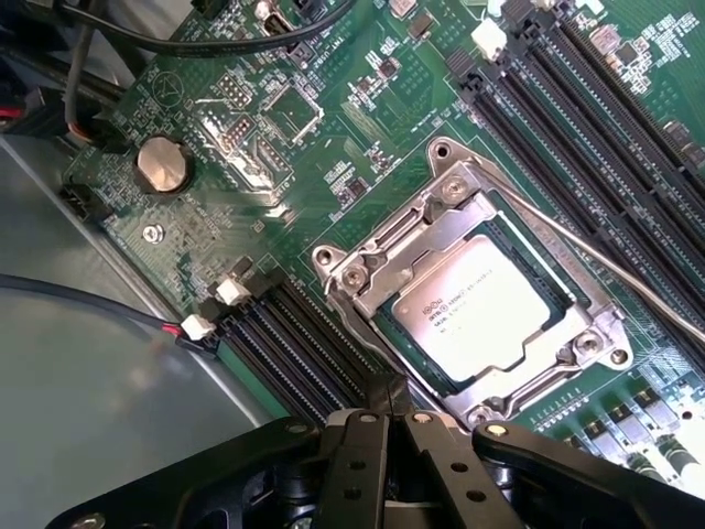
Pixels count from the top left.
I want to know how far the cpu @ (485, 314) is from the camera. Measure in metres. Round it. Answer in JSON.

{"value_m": 0.15}

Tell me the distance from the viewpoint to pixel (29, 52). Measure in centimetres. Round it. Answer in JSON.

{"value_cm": 17}

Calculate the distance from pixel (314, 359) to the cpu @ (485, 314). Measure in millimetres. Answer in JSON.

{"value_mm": 66}

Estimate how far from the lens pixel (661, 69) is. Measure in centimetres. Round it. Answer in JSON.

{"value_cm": 13}

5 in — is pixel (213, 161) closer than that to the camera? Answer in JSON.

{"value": false}

